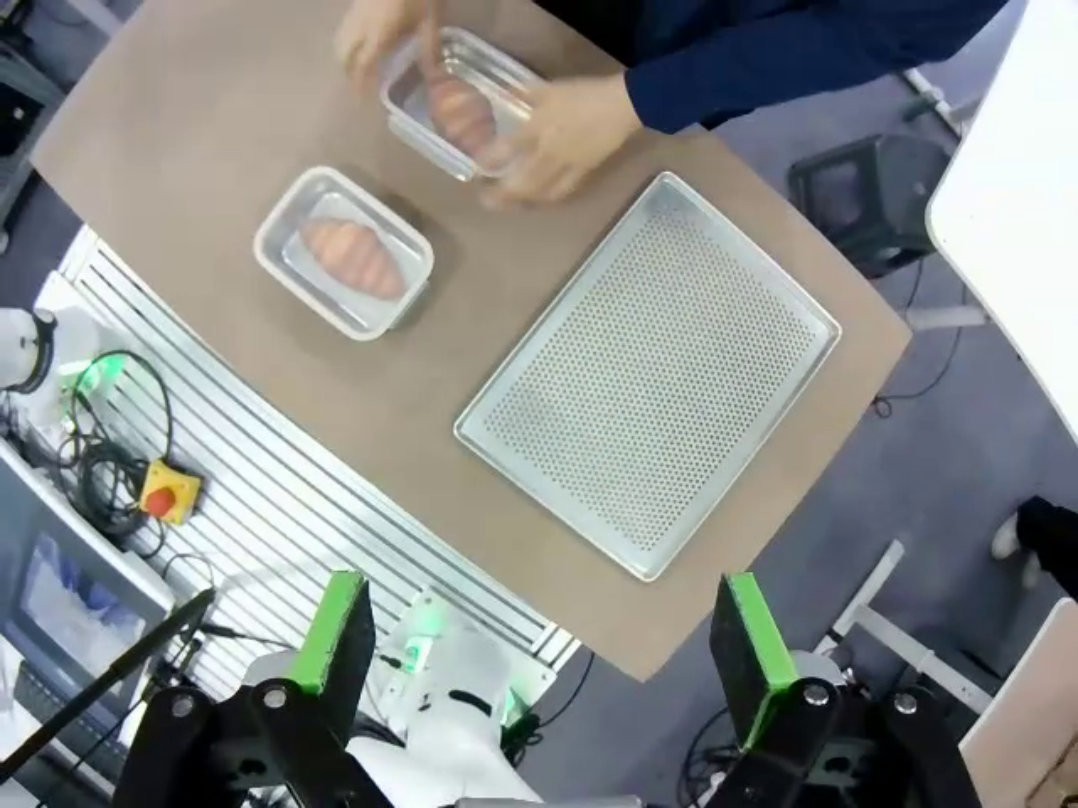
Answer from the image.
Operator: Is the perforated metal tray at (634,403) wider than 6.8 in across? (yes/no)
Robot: yes
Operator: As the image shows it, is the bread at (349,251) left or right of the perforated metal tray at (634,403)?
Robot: left
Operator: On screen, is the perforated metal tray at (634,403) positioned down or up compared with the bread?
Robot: down
